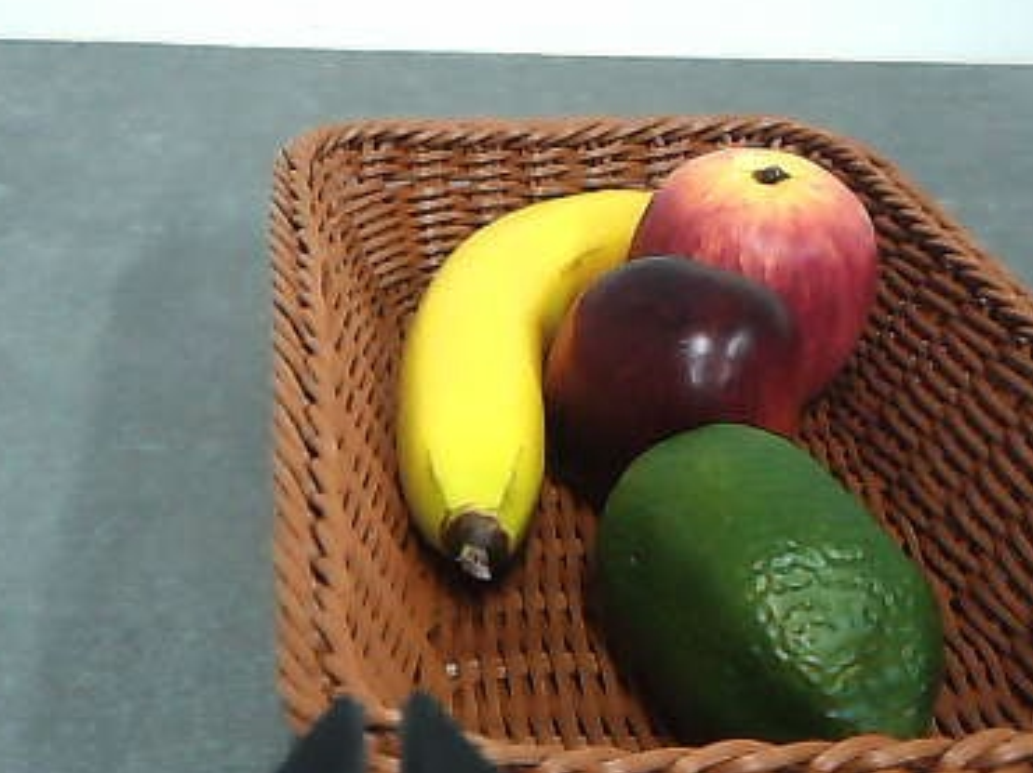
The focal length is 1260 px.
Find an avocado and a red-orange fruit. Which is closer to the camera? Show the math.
Avocado: pixel (769, 584), depth ~ 23.4 cm
Red-orange fruit: pixel (757, 233), depth ~ 33.4 cm
Comparison: 23.4 < 33.4
Closer to the camera: avocado
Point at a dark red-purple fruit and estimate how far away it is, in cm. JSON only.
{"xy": [679, 344], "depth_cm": 29.7}
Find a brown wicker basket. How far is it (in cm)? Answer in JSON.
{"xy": [339, 593], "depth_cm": 22.2}
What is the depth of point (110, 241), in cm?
48.6
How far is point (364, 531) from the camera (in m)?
0.255
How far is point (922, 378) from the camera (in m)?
0.341
